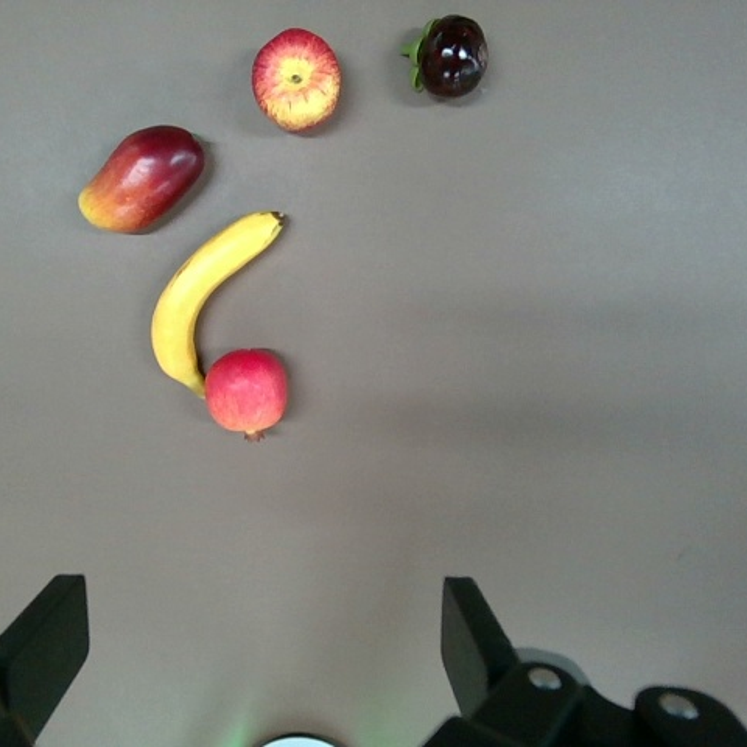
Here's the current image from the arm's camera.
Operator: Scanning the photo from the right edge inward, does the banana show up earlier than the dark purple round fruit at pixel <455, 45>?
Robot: No.
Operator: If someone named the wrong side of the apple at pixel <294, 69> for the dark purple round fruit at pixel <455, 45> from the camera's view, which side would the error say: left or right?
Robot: Left.
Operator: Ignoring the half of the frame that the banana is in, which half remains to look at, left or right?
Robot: Right.
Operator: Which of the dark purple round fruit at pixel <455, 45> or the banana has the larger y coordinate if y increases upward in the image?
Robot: The dark purple round fruit.
